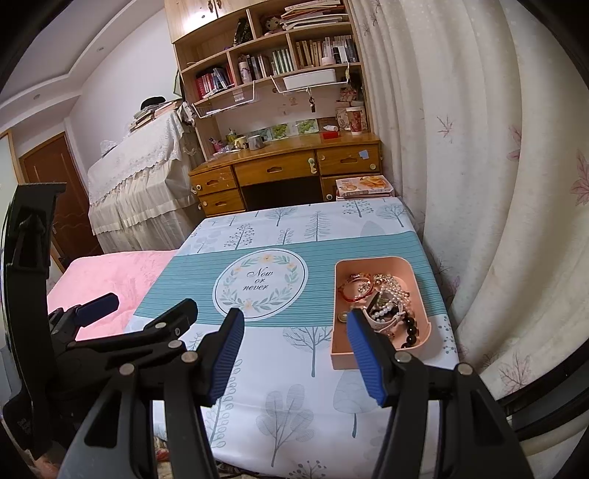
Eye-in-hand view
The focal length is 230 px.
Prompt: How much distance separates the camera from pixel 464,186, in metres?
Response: That's 0.339 metres.

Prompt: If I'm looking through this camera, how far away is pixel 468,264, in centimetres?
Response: About 30.7 centimetres from the camera.

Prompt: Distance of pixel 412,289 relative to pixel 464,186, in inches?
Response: Just about 9.5 inches.

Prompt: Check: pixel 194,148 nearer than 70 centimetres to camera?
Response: No.

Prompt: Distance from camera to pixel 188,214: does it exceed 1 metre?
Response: Yes.

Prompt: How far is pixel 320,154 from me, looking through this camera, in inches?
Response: Roughly 43.4 inches from the viewpoint.

